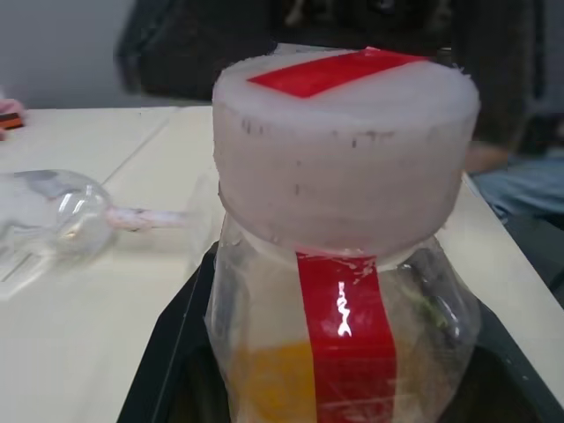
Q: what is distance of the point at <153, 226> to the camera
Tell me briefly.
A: The point at <153, 226> has a depth from the camera of 10.0 in.
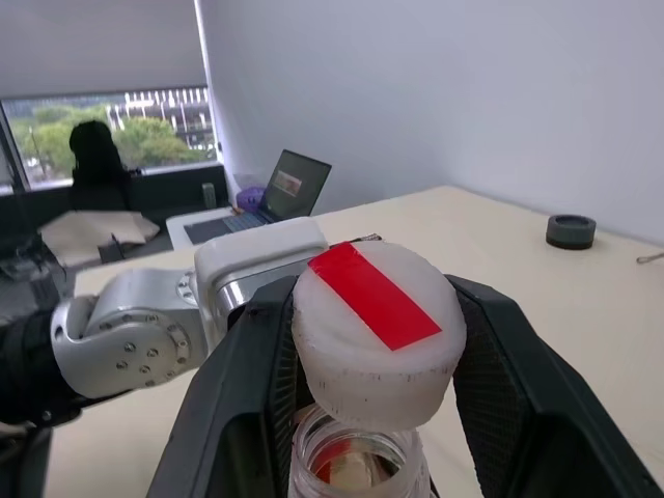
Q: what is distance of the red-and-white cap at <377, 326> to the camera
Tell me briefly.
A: The red-and-white cap at <377, 326> has a depth from the camera of 3.0 in.
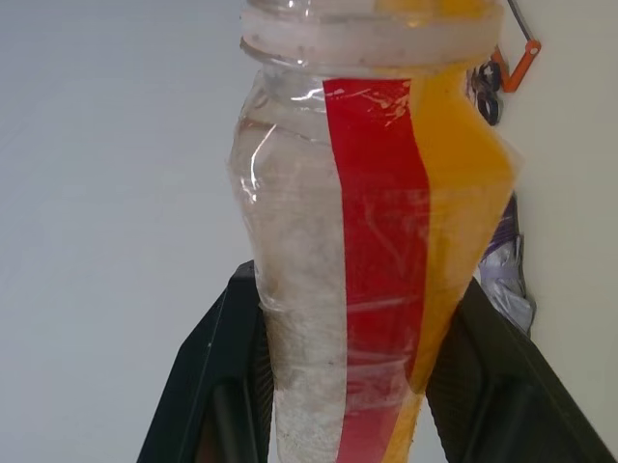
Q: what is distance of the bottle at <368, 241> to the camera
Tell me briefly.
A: The bottle at <368, 241> has a depth from the camera of 2.3 in.
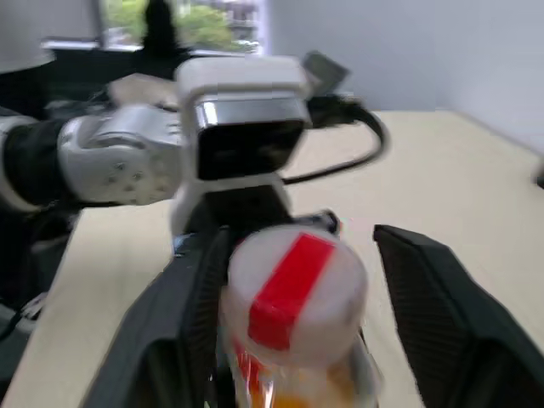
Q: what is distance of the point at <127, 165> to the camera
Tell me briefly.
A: The point at <127, 165> has a depth from the camera of 8.4 in.
